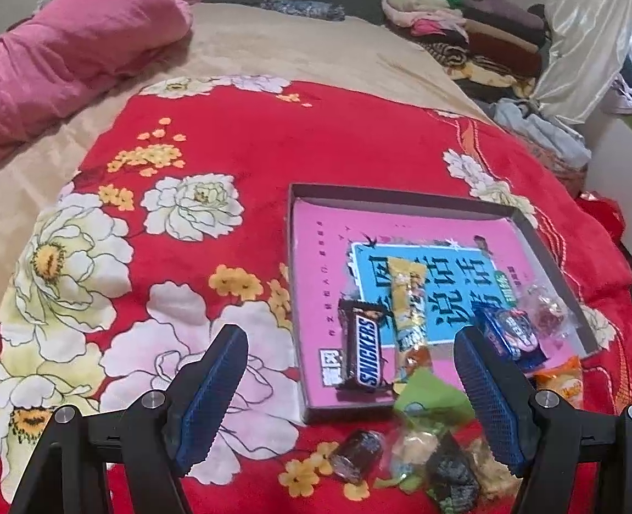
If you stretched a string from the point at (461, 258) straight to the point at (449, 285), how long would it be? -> 0.048 m
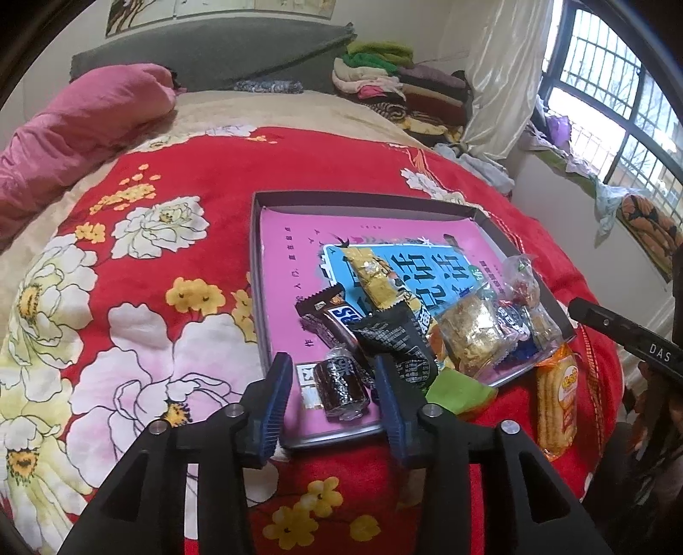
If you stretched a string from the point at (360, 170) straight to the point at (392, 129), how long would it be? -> 0.528 m
